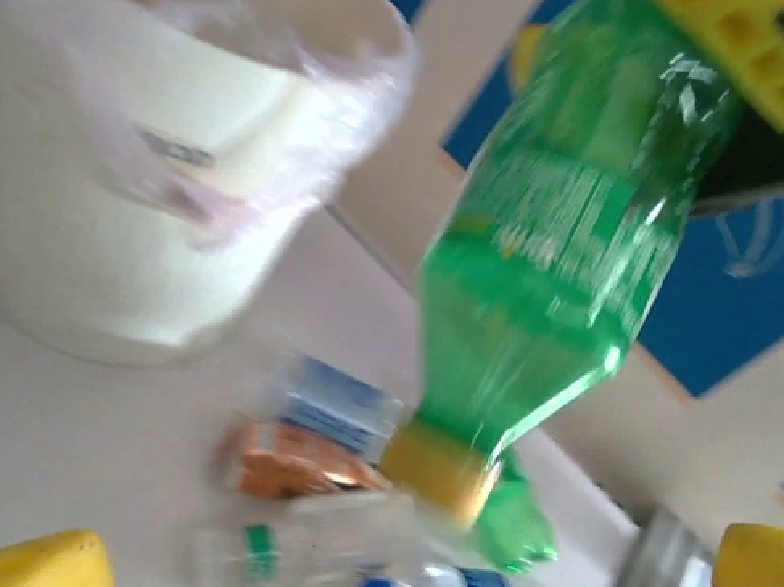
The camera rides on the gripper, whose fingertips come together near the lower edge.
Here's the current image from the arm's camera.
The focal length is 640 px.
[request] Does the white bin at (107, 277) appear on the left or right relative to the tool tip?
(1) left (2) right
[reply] 1
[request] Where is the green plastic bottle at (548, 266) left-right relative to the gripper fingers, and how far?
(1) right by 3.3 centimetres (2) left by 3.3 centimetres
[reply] 1
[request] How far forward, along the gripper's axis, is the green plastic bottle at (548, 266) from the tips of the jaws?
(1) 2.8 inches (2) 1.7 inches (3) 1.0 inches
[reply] 1
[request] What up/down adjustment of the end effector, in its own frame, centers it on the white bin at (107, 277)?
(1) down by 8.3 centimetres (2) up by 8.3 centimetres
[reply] 1
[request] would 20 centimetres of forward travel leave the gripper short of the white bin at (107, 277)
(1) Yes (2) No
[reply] 1
